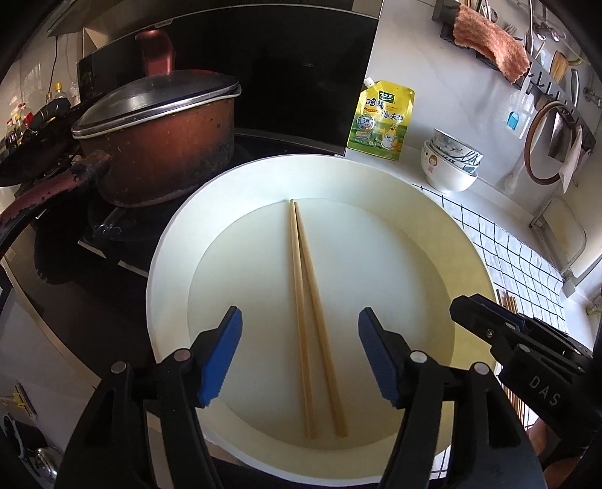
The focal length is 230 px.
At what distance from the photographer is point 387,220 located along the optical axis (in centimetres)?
27.4

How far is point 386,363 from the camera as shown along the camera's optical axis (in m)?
0.076

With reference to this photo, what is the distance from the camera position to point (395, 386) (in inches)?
2.53

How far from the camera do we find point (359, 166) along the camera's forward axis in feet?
0.816

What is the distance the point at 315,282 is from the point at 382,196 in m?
0.141

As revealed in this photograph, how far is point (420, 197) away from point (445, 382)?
0.223 meters

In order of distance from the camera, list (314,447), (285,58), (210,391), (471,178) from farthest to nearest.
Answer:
(471,178), (285,58), (314,447), (210,391)

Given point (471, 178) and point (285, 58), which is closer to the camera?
point (285, 58)

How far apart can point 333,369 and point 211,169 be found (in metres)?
0.211

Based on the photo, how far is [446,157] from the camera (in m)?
0.350

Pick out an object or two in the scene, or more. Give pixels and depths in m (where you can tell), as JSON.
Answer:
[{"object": "round cream tray", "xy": [169, 263], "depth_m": 0.149}, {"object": "yellow seasoning pouch", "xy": [382, 120], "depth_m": 0.417}, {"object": "wall rack", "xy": [545, 82]}, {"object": "brown lidded pot", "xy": [158, 138], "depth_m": 0.143}]

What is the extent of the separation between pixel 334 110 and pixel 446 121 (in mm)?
272

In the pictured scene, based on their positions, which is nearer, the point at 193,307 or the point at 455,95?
the point at 193,307

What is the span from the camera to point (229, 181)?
0.205 m

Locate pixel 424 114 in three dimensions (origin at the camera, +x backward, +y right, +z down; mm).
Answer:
(-395, 278, -308)

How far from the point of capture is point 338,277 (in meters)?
0.214

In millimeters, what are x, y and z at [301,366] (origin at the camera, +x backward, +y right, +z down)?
(-157, 1, 85)

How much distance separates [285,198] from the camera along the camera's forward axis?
26.7 centimetres
